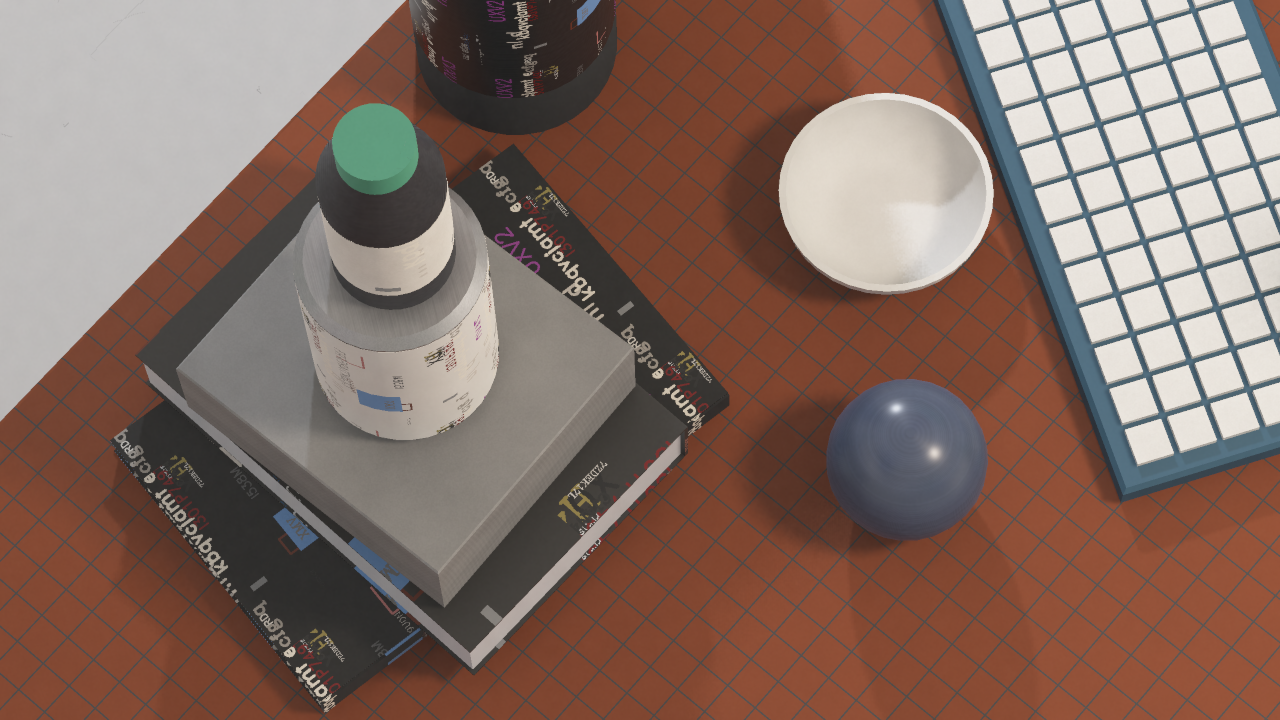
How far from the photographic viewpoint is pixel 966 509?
5.859ft

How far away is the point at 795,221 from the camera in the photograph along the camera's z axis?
1852 mm

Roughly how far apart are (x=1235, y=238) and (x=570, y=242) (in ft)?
0.928

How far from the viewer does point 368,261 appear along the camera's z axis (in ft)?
5.236

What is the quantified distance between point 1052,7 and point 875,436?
0.235 metres

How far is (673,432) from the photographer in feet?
5.866

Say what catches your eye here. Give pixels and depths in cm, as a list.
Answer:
- can (401,349): 163.9 cm
- ball (907,459): 176.5 cm

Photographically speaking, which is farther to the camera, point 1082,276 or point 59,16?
point 59,16

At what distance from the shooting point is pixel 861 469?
1772mm

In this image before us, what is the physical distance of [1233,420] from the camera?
71.65 inches

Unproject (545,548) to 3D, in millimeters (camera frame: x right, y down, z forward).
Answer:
(-38, 77, 1771)

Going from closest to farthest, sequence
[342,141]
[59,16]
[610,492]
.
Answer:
[342,141] < [610,492] < [59,16]

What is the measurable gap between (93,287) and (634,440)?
2.602 feet

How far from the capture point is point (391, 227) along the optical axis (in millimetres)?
1570

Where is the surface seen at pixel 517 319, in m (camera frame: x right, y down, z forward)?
(-0.049, -0.016, 1.757)

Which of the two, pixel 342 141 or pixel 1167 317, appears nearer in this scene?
pixel 342 141

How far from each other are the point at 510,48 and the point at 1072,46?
0.834ft

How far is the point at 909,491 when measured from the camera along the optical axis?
5.798 feet
